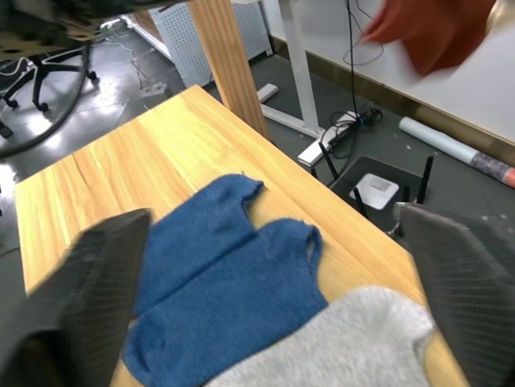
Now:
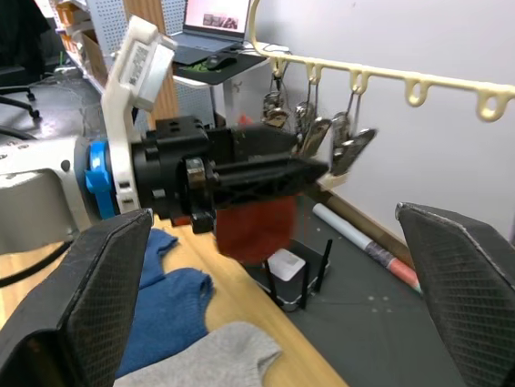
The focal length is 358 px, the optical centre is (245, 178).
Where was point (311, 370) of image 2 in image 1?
hidden
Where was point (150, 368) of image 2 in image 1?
[261, 356]
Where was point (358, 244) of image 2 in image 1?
[461, 158]
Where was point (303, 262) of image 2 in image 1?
[396, 186]
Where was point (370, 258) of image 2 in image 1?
[479, 172]
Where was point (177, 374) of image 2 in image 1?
[299, 364]
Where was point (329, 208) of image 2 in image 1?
[419, 121]
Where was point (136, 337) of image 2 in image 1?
[236, 316]
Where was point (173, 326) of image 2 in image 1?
[280, 298]
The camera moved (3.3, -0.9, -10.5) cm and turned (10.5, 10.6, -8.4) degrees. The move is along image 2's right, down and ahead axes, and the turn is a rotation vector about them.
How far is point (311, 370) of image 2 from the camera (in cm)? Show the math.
In image 1: hidden, so can't triangulate
Depth by eye: about 31.6 cm
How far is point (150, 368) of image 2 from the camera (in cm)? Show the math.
In image 1: (261, 356)
Lens distortion: small
Corrected for the turn = (261, 356) rotated by (-10.5, -10.6, 8.4) degrees = (157, 446)
Disparity in y = 446 - 368 = 78 px
Pixels from centre = 446 - 178 = 268 px
Depth = (focal length * move down - pixels from centre * move ahead) / disparity = (358 * (-0.9) - 268 * (-10.5)) / 78 = (-322.2 - (-2814)) / 78 = 2491.8 / 78 = 31.9 cm
